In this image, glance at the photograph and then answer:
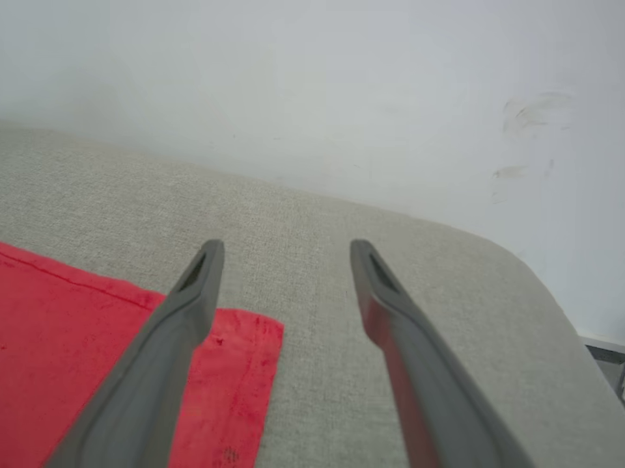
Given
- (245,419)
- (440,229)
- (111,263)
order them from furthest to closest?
(440,229) > (111,263) > (245,419)

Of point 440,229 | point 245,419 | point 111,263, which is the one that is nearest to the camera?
point 245,419

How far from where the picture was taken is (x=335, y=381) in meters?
0.188

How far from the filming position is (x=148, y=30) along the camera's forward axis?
0.425 meters

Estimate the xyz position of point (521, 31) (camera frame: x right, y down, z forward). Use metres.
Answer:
(0.260, -0.253, 0.405)

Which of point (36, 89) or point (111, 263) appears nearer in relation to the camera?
point (111, 263)

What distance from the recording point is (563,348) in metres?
0.277

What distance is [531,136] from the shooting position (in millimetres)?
480

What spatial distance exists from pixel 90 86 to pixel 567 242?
850 millimetres

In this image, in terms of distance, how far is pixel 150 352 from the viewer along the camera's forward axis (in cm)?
6.4

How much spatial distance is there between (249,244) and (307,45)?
0.318 meters

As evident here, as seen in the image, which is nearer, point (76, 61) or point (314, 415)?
point (314, 415)

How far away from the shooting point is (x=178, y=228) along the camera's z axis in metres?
0.247

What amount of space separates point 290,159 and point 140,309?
0.392 meters

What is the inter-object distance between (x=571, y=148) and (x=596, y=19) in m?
0.168

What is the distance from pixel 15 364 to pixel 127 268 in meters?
0.079

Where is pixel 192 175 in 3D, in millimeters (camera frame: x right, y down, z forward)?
(-129, -63, 330)

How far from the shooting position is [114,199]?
0.256 metres

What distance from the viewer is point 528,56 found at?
0.420 metres

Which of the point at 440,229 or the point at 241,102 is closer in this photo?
the point at 440,229

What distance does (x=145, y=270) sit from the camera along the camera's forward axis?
0.206 meters

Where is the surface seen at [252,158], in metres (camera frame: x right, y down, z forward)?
(-0.102, -0.129, 0.531)

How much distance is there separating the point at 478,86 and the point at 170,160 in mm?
416
